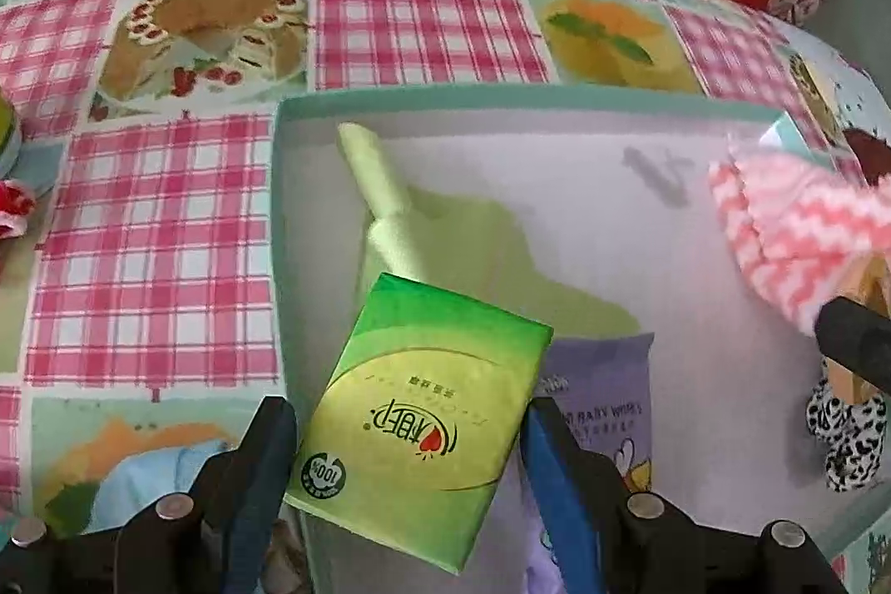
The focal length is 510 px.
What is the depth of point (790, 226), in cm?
17.6
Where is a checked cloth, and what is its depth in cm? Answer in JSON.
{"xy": [157, 240], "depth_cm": 18.8}
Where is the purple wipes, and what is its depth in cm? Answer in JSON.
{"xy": [598, 398], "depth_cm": 15.0}
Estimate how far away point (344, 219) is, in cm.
19.5
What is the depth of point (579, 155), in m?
0.226
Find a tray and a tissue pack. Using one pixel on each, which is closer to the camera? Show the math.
Tray: at (490, 104), depth ≈ 20.9 cm
Tissue pack: at (419, 423), depth ≈ 11.1 cm
Comparison: 11.1 < 20.9
Answer: tissue pack
